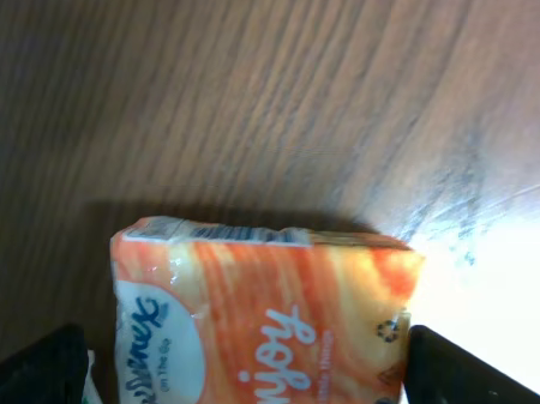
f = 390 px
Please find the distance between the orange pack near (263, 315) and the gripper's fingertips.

1.3 centimeters in a straight line.

